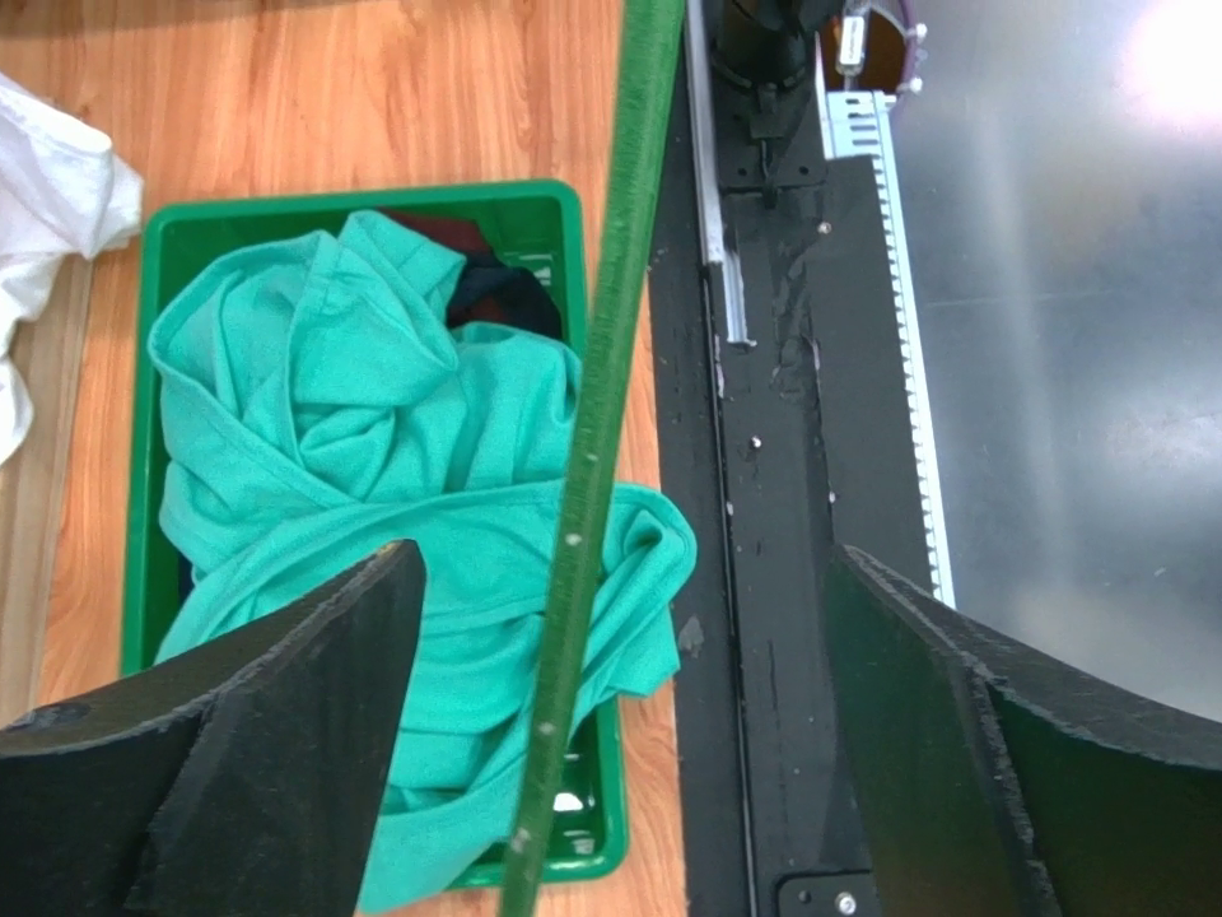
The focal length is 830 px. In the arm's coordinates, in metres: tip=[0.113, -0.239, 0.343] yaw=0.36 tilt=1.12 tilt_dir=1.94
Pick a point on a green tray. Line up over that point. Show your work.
Green tray: pixel (527, 212)
Spot straight below the gripper: (628, 636)
Gap right in the picture ≈ -0.062 m
Gap up in the picture ≈ 0.242 m
Picture right, in the arm's axes = (cos(yaw), sin(yaw)) = (cos(0.36), sin(0.36)) = (0.936, 0.352)
Picture up, in the arm's axes = (-sin(yaw), cos(yaw)) = (-0.352, 0.936)
Move = gap right · picture right + gap up · picture up = -0.062 · (0.936, 0.352) + 0.242 · (-0.352, 0.936) = (-0.143, 0.205) m
Goal = tip + move = (0.113, -0.239) + (-0.143, 0.205) = (-0.030, -0.034) m
Distance to move = √((-0.143)² + 0.205²) = 0.250 m
Lined up before moving (within 0.02 m)? 0.250 ≥ 0.02, so no
